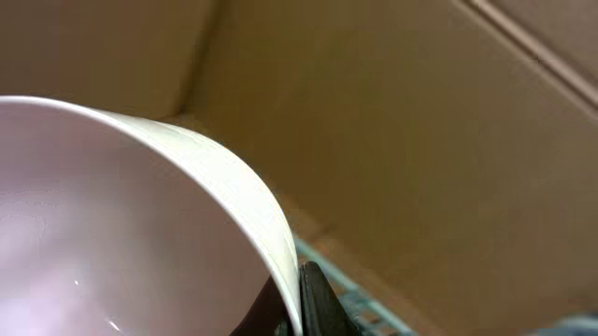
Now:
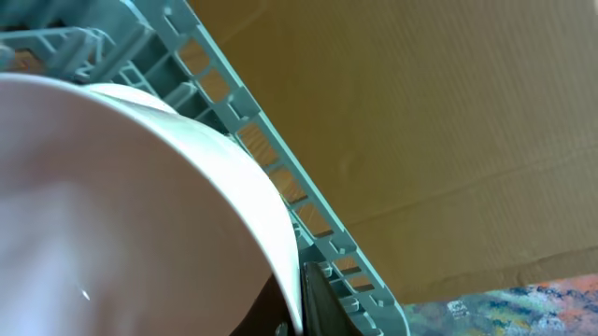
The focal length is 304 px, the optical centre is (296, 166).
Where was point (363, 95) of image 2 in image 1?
[369, 162]
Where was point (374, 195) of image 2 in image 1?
[412, 241]
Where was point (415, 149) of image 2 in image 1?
[430, 194]
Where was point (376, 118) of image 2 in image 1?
[386, 177]
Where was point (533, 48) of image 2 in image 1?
[493, 89]
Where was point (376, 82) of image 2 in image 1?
[374, 150]
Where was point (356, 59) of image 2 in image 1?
[353, 138]
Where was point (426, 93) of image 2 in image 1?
[419, 148]
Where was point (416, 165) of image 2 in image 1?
[437, 207]
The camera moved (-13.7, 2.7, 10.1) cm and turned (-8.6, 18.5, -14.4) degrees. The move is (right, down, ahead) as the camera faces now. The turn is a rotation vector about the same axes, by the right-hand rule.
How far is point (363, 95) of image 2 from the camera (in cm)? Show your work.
Match in image 1: (369, 162)
Lens distortion: small
Without the rotation = (369, 162) rotated by (8.6, -18.5, 14.4) degrees = (275, 123)
Shift in x = 275 − 363 = -88 px
Pixels from centre = 275 − 296 = -21 px
Depth = (focal length × move right − pixels from centre × move ahead) / shift = (304 × (-13.7) − (-21) × 10.1) / (-88) = (-4164.8 − (-212.1)) / (-88) = -3952.7 / (-88) = 44.9 cm
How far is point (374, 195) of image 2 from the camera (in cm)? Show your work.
Match in image 1: (412, 241)
Lens distortion: small
Without the rotation = (412, 241) rotated by (8.6, -18.5, 14.4) degrees = (293, 204)
Shift in x = 293 − 374 = -81 px
Pixels from centre = 293 − 296 = -3 px
Depth = (focal length × move right − pixels from centre × move ahead) / shift = (304 × (-13.7) − (-3) × 10.1) / (-81) = (-4164.8 − (-30.3)) / (-81) = -4134.5 / (-81) = 51.0 cm
